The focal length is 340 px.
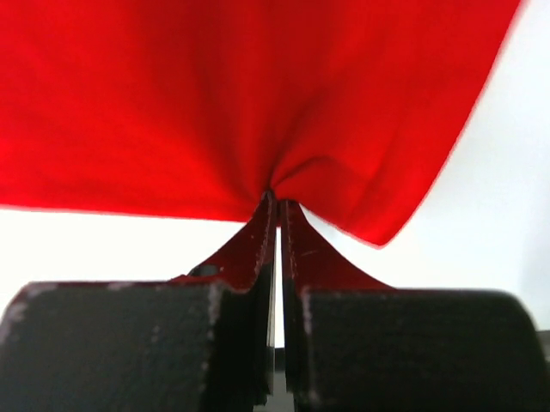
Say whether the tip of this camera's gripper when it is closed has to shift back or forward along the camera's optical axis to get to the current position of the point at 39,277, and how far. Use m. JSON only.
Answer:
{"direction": "forward", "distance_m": 0.040}

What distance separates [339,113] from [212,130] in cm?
5.0

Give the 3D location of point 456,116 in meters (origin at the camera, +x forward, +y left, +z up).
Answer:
(0.120, -0.064, 0.033)

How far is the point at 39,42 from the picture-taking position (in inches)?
4.78

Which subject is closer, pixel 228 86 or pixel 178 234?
pixel 228 86

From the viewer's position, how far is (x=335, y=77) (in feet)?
0.391

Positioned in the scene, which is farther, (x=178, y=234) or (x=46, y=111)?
(x=178, y=234)

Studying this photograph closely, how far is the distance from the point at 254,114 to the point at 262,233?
5.1 centimetres

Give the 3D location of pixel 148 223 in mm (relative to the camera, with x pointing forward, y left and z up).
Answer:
(160, 62, -7)

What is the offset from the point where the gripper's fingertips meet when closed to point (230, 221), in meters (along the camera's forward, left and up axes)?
(0.003, 0.021, 0.011)

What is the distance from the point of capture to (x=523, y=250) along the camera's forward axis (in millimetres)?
144

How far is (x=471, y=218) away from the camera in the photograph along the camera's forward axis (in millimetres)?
139

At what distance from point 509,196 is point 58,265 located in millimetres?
222

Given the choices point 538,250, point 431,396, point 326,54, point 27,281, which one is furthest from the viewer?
point 27,281

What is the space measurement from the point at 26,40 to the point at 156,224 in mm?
86

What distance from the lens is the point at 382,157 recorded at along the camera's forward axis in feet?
0.427

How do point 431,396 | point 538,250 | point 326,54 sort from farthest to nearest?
point 538,250 → point 326,54 → point 431,396

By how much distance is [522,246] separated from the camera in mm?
143

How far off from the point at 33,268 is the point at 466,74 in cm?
22.9

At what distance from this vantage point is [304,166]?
0.446 feet

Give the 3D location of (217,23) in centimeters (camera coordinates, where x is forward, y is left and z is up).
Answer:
(11.4, 2.1, 6.3)

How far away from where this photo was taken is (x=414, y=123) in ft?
0.406

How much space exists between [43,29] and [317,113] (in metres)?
0.103

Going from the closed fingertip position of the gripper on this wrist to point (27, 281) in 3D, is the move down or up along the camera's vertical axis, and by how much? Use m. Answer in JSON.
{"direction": "down", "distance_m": 0.026}

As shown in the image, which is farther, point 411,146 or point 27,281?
point 27,281

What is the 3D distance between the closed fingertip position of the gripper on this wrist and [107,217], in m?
0.083

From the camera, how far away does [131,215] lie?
0.158 meters
